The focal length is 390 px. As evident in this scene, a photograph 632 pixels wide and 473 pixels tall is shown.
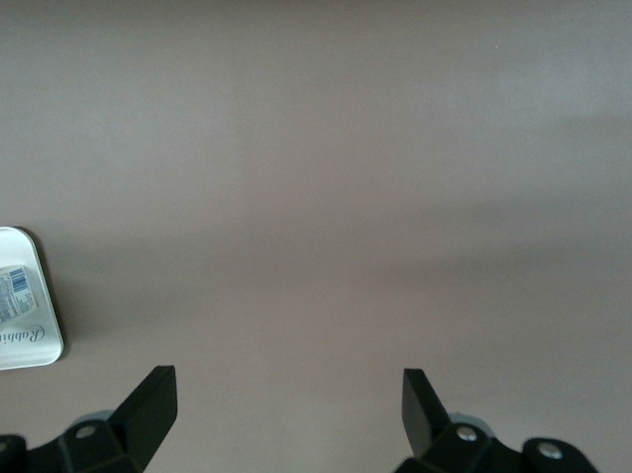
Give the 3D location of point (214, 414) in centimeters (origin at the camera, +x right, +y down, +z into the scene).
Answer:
(-16.5, 29.0, 62.1)

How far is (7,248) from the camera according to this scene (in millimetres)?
560

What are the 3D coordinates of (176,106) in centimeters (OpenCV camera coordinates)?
(-18.8, -17.5, 51.9)

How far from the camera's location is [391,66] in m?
0.505

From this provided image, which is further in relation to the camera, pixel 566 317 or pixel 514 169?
pixel 566 317

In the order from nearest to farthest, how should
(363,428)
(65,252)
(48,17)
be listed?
(48,17), (65,252), (363,428)

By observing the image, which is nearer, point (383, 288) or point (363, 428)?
point (383, 288)

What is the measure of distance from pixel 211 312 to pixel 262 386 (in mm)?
144

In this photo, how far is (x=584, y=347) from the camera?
58.4 centimetres

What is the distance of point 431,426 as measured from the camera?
113 millimetres

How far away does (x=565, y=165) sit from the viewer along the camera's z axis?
0.528m

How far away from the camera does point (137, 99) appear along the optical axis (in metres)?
0.518

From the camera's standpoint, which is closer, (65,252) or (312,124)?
(312,124)

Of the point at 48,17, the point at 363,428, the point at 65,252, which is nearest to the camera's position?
the point at 48,17

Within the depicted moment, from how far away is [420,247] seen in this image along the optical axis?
556mm

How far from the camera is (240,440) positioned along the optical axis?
630 millimetres

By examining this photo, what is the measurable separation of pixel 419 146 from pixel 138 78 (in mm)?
388

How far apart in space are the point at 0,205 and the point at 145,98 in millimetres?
267

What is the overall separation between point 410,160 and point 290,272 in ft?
0.768

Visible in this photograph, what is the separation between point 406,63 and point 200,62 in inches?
10.68

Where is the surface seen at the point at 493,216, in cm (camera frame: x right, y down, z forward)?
(25.2, -2.9, 54.4)

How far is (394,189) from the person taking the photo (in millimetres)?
539

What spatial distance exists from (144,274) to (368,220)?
0.339 m
